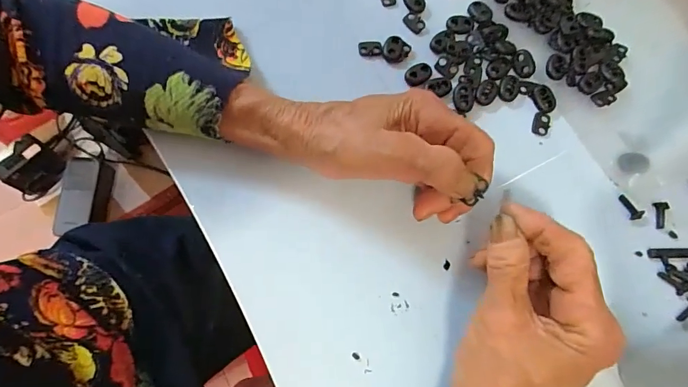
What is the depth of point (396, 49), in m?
0.317
